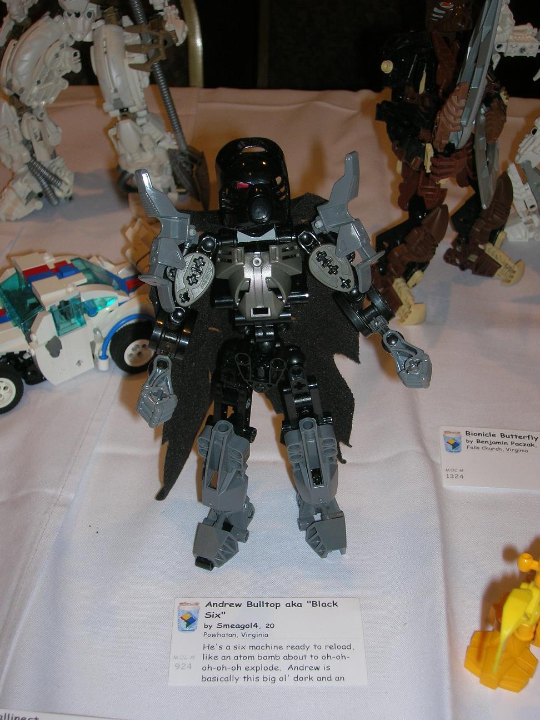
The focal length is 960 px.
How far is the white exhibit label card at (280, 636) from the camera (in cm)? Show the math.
Endpoints: (171, 641), (364, 641)
Physical size ≈ 9.0 cm
Apparent size = 364 - 171 = 193 px
Depth = focal length * physical size / apparent size = 960 * 9.0 / 193 = 44.8 cm
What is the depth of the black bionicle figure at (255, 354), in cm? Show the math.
Endpoints: (230, 142), (228, 561)
Physical size ≈ 18.7 cm
Apparent size = sqrt((230 - 228)^2 + (561 - 142)^2) = 419 px
Depth = focal length * physical size / apparent size = 960 * 18.7 / 419 = 42.8 cm
